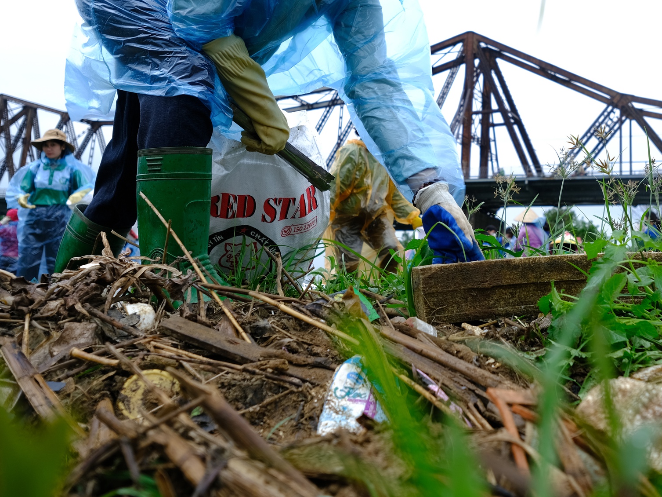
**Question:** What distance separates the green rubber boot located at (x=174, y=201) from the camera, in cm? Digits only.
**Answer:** 150.0

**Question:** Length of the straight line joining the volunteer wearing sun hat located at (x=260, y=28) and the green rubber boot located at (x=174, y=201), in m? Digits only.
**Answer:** 0.501

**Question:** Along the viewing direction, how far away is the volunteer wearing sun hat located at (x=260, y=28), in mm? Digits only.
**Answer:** 1790

